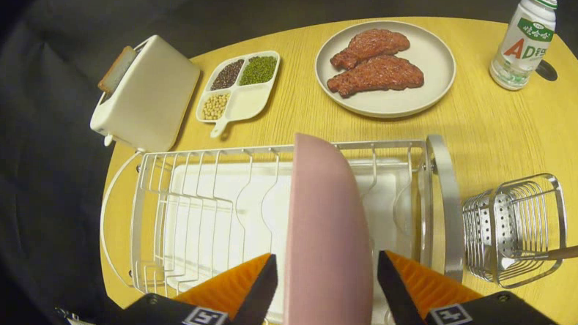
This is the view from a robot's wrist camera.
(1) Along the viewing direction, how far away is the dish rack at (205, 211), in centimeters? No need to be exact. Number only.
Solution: 34
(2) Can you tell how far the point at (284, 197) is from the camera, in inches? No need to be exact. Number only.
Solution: 12
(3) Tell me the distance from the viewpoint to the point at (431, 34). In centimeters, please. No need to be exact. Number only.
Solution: 27
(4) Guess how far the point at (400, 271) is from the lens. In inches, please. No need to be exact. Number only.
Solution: 4
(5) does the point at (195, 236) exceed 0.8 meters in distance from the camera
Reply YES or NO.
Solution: NO
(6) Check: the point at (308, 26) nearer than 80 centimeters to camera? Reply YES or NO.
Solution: YES
